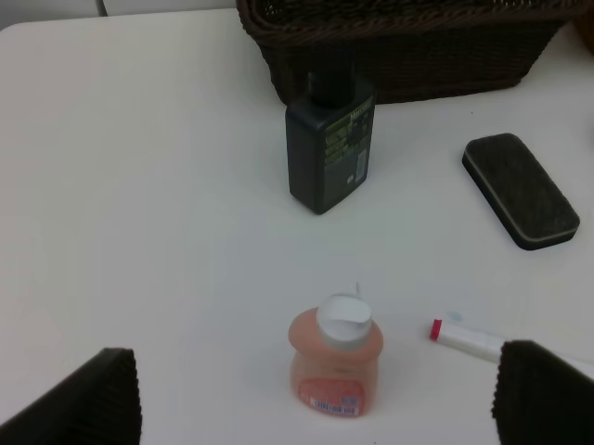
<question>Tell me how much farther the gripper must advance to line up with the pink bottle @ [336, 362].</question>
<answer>Roughly 0.147 m.</answer>
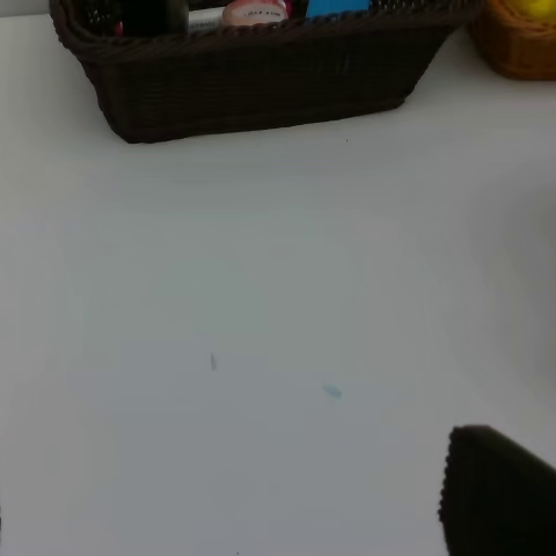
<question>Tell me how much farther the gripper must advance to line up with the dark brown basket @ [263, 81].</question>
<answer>Roughly 0.398 m.</answer>
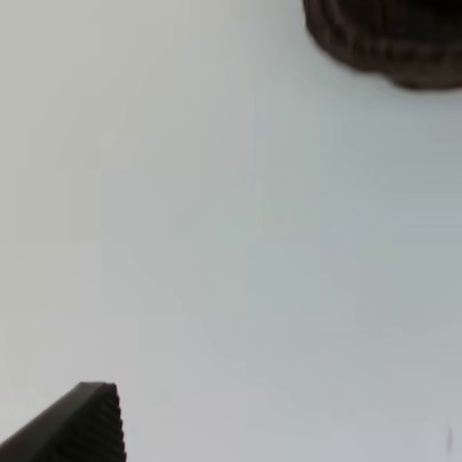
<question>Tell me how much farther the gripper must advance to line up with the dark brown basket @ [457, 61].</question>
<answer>Roughly 0.186 m.</answer>
